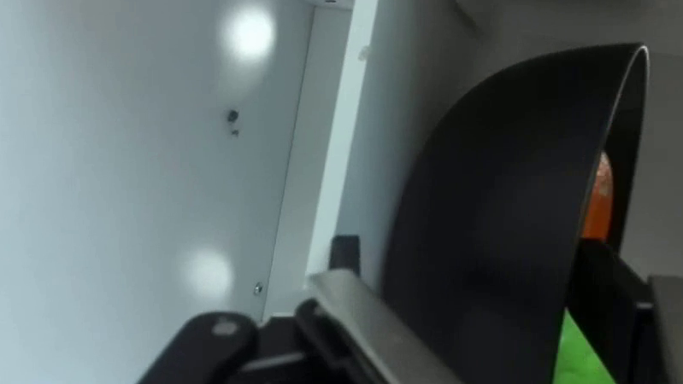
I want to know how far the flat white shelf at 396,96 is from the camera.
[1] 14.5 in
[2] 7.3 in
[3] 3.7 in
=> [2]
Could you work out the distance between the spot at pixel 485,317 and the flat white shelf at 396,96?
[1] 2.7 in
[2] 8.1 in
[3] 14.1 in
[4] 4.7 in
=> [1]
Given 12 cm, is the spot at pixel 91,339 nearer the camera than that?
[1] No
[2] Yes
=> [1]
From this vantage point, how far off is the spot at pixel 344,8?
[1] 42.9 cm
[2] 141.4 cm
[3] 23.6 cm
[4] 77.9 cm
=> [1]
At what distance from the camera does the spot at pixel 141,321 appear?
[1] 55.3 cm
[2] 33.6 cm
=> [2]
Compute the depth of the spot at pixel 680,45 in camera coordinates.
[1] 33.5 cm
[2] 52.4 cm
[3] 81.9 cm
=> [1]
